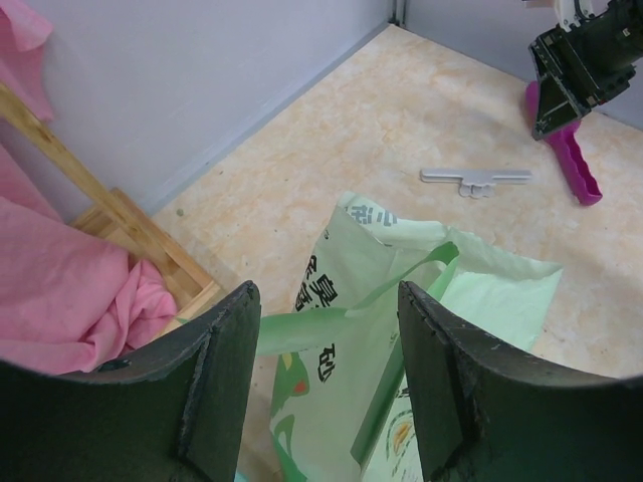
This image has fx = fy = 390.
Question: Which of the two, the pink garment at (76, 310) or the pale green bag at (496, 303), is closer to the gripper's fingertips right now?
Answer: the pale green bag

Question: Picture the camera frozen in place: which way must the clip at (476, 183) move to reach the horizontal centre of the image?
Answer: left

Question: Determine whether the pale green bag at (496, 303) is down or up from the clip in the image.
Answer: down

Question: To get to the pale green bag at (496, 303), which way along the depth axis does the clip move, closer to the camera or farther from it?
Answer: closer

